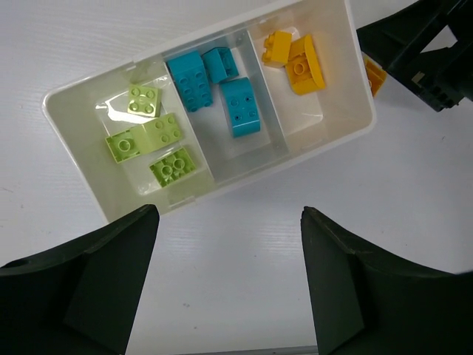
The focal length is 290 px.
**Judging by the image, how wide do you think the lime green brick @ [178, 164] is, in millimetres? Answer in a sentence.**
To grasp the lime green brick @ [178, 164], the gripper must open about 31 millimetres.

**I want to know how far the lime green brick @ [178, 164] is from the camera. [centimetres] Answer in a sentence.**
The range from the camera to the lime green brick @ [178, 164] is 34.5 centimetres.

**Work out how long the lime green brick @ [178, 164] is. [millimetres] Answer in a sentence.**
Based on the photo, the length of the lime green brick @ [178, 164] is estimated at 46 millimetres.

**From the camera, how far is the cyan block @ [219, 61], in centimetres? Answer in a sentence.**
From the lens, the cyan block @ [219, 61] is about 30.4 centimetres away.

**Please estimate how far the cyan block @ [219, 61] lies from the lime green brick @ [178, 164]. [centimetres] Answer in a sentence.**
In the real scene, the cyan block @ [219, 61] and the lime green brick @ [178, 164] are separated by 12.5 centimetres, point to point.

